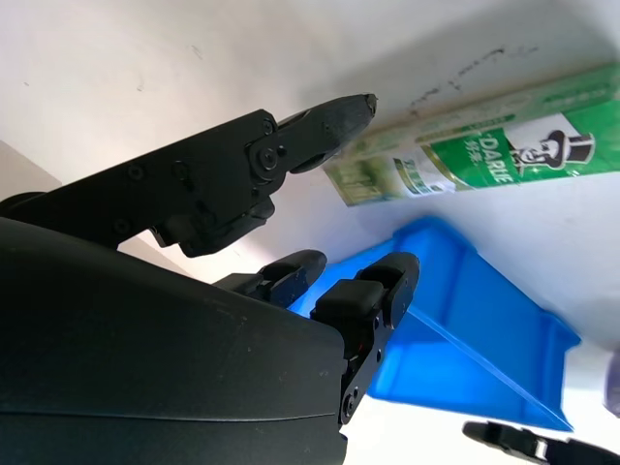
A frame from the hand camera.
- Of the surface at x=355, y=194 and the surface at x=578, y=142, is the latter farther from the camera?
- no
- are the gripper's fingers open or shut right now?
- open
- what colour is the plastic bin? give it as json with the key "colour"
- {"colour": "blue"}
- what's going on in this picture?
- a black robot gripper is reaching over a pale surface with a darlie toothpaste box and a plastic bin on it.
